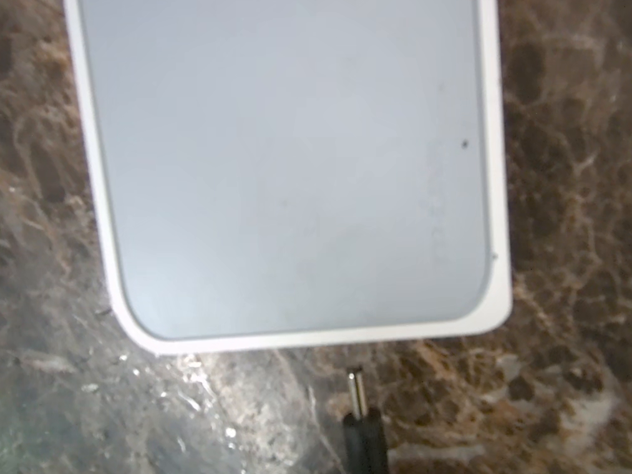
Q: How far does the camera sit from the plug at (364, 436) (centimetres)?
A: 8.8
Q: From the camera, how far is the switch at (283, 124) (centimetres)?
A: 7.3
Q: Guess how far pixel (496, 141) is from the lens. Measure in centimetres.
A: 6.5
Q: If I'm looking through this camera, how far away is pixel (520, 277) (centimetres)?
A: 8.4
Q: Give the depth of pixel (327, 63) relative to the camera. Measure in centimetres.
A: 7.1
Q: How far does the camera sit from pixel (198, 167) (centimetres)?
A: 7.7
